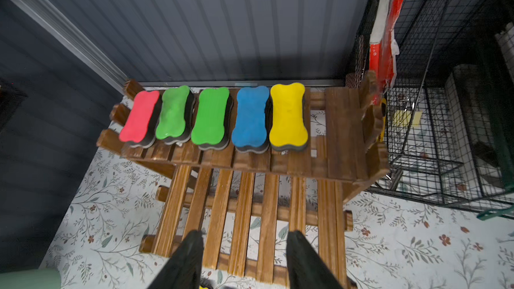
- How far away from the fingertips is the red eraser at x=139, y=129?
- 20.0 cm.
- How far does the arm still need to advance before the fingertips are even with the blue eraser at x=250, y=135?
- 11.4 cm.
